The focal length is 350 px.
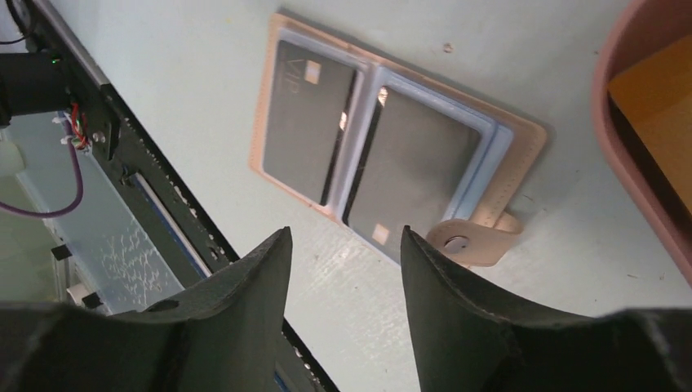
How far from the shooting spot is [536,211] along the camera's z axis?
154 millimetres

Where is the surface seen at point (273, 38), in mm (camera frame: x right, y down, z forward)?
(-44, -91, 203)

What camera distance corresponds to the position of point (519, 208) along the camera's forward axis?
0.157m

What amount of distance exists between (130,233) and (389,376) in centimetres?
38.5

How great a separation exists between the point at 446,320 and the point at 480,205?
9.1 cm

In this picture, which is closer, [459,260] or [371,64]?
[459,260]

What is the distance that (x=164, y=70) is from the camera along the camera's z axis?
29.2 cm

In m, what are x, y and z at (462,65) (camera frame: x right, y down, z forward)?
(0.049, -0.057, 0.153)

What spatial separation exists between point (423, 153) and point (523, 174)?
0.145ft

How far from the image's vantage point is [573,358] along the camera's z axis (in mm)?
42

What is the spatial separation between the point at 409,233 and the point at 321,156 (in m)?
0.087

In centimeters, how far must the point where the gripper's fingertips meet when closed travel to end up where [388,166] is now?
5.0

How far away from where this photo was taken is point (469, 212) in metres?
0.162

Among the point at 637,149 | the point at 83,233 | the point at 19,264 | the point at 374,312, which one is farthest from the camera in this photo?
the point at 19,264

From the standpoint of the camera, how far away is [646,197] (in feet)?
0.314

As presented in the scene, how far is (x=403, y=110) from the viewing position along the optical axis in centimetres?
16.6

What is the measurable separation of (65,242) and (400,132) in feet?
2.639

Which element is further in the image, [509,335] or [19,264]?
[19,264]

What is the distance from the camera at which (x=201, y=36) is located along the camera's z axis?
24.9 centimetres

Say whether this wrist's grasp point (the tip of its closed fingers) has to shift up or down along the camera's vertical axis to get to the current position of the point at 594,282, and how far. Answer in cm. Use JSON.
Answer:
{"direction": "down", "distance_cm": 2.0}

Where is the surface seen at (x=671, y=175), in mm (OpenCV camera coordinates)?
(95, -6, 103)

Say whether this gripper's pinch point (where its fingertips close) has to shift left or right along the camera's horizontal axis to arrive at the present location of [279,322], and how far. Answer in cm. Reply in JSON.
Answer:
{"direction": "left", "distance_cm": 2.3}

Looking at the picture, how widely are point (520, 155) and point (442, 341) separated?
94 millimetres

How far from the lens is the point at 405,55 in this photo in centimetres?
16.6

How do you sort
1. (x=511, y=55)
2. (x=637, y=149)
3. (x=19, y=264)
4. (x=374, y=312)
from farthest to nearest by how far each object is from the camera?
(x=19, y=264) > (x=374, y=312) > (x=511, y=55) > (x=637, y=149)

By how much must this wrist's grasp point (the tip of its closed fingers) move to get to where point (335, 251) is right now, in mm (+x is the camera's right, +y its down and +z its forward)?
(-7, 20, 90)

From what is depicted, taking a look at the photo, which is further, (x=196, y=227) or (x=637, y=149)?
(x=196, y=227)
